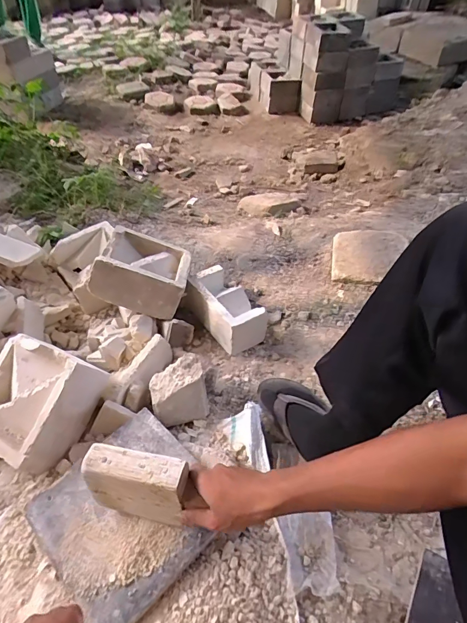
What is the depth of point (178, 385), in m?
0.731
